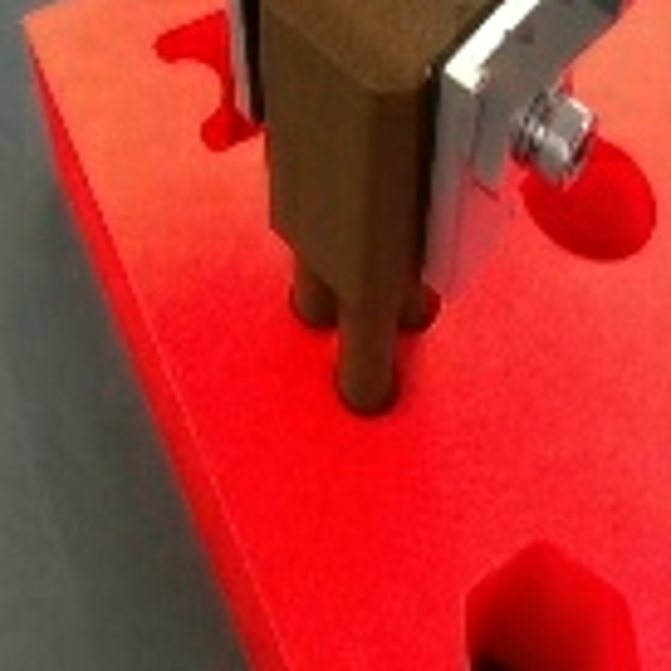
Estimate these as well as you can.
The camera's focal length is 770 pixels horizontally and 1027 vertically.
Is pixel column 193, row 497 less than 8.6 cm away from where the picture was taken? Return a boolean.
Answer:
False
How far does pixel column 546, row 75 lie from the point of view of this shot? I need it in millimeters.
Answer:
Roughly 105 mm
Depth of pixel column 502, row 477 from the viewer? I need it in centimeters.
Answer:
Roughly 15.9 cm
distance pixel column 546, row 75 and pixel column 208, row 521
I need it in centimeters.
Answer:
Roughly 11.1 cm
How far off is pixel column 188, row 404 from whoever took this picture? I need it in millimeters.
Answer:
Roughly 162 mm
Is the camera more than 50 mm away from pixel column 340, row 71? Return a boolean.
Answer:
True
